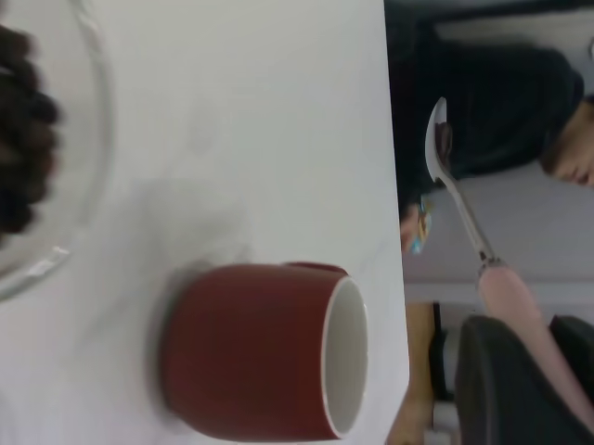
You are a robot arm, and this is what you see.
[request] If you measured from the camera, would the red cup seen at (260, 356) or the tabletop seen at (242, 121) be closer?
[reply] the red cup
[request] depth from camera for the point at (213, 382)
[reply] ~0.268 meters
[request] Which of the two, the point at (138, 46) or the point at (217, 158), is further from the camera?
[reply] the point at (217, 158)
